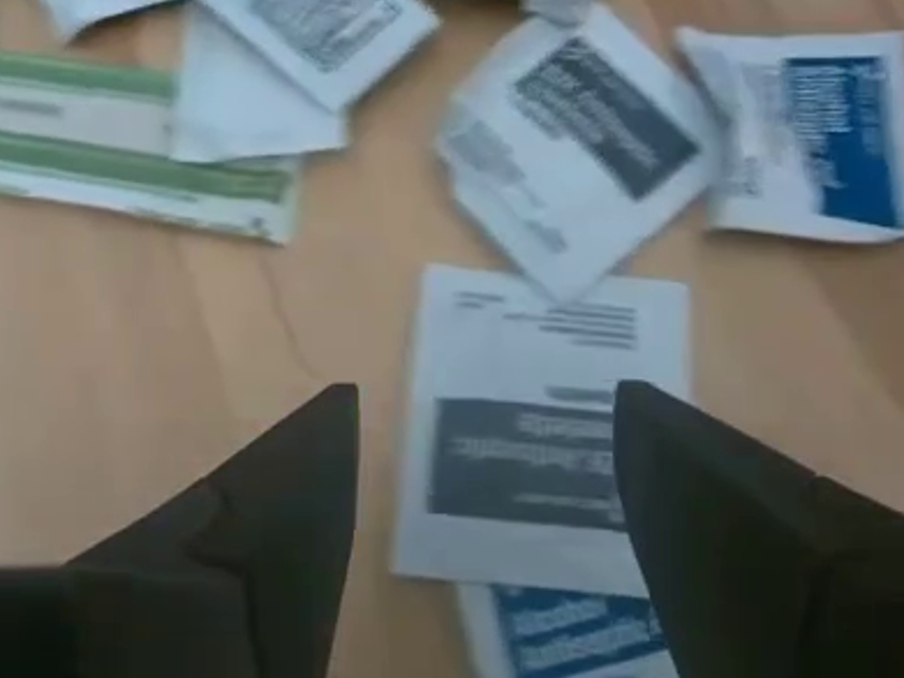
If a crop box centered on the white antiseptic towelette packet at 523,359 were slid until it was centered on the alcohol pad packet at 317,10, would it slide right or left? left
In a photo editor, should I drag the alcohol pad packet at 317,10 left or right to bring it horizontally closer to the white antiseptic towelette packet at 523,359? right
